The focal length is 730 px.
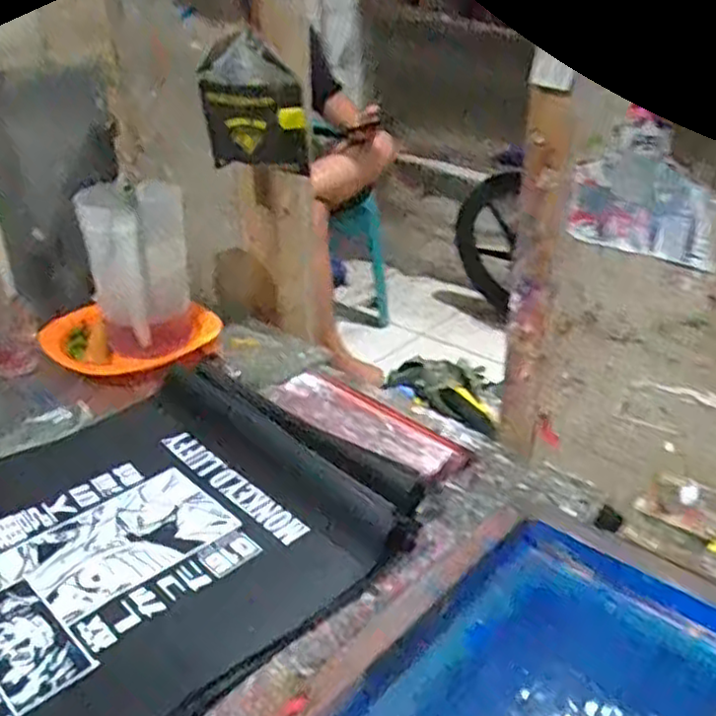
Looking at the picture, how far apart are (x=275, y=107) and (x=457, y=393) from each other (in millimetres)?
553

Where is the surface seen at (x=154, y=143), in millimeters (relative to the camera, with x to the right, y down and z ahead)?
(-338, -356, 1205)

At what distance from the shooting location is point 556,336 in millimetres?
816

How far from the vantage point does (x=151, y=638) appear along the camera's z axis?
58.2 centimetres

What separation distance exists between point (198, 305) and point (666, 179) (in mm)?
667

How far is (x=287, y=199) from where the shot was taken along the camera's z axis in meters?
1.088

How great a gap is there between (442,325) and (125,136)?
1588 millimetres

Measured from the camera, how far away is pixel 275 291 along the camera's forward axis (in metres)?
1.157

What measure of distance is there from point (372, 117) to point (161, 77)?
1.027 metres

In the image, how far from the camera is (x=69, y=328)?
3.247ft

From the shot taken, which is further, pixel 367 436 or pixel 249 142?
pixel 249 142

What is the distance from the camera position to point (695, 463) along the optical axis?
75.8 centimetres

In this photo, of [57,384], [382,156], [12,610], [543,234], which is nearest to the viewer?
[12,610]

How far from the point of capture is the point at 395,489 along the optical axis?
2.427ft

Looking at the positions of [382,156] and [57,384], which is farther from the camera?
[382,156]

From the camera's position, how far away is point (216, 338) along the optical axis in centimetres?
100.8

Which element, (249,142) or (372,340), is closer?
(249,142)

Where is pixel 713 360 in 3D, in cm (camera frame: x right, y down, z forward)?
(34.7, 0.2, 71.0)

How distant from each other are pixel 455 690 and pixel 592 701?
4.02 inches

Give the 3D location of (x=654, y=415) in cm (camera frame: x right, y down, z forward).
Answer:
(31.7, 6.2, 77.6)

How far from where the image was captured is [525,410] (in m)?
0.875

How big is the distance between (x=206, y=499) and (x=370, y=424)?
0.659ft

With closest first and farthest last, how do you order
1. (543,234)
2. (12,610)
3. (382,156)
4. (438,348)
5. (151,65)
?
(12,610) → (543,234) → (151,65) → (382,156) → (438,348)
